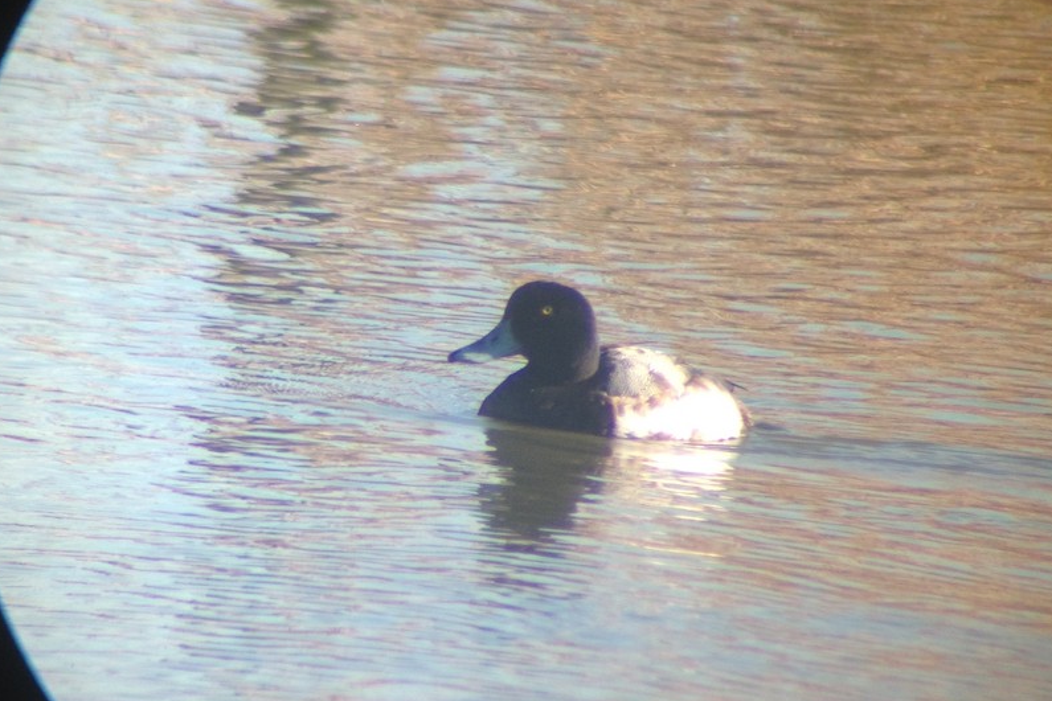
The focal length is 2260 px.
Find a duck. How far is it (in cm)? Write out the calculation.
Location: (597, 376)
Edge pixels: (461, 347), (746, 430)
Size in the image = √((746 - 461)² + (430 - 347)²) = 297 px
True size ≈ 35.0 cm
Distance from the camera = focal length · true size / size in the image = 2260 · 35.0 / 297 = 266.3 cm
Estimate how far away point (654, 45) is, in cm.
258.5
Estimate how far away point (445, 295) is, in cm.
263.9
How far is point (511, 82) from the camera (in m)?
2.568
